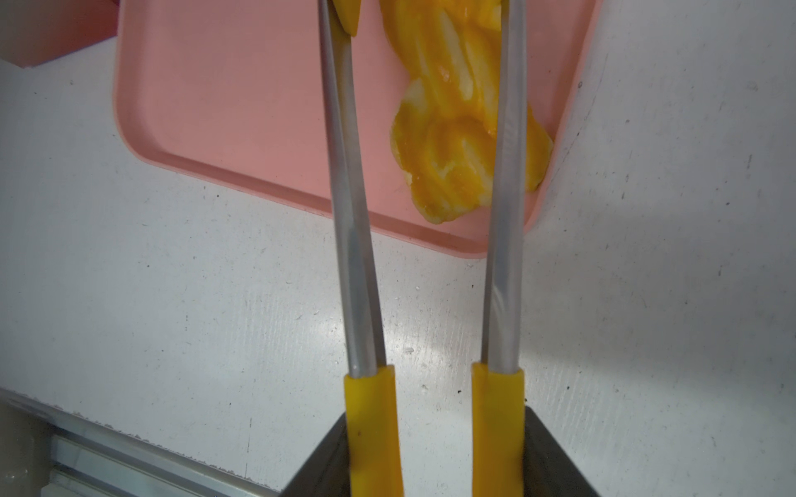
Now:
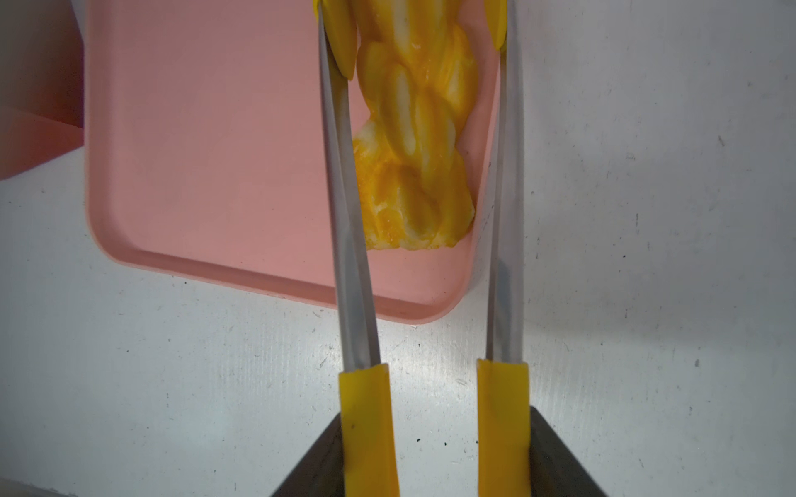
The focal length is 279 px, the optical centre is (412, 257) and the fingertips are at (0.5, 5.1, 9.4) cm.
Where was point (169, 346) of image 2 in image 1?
[193, 264]
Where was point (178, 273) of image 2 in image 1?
[208, 178]
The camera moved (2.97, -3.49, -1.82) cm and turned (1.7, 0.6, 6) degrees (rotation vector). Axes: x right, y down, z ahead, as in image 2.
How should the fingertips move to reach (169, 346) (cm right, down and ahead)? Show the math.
Match in image 1: (193, 264)
Lens distortion: small, but non-square pixels can throw off triangulation
Depth by eye ≈ 20.1 cm
Right of the camera ≈ -17.7 cm
Down from the camera ≈ 6.1 cm
From the fingertips = (right, down, depth) - fingertips = (-17.7, 6.1, 20.1) - (0.5, 5.1, 9.4) = (-18.2, 1.0, 10.7) cm
Is that point where the fingertips would close? no
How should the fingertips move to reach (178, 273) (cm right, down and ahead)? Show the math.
Match in image 1: (208, 178)
Lens distortion: small, but non-square pixels can throw off triangulation
Depth by eye ≈ 18.1 cm
Right of the camera = (x - centre x) × depth / focal length = (178 - 412) × 18.1 / 279 = -15.2 cm
Down from the camera = (y - centre y) × depth / focal length = (273 - 257) × 18.1 / 279 = 1.0 cm
From the fingertips = (right, down, depth) - fingertips = (-15.2, 1.0, 18.1) - (0.5, 5.1, 9.4) = (-15.7, -4.1, 8.7) cm
Is that point where the fingertips would close? no
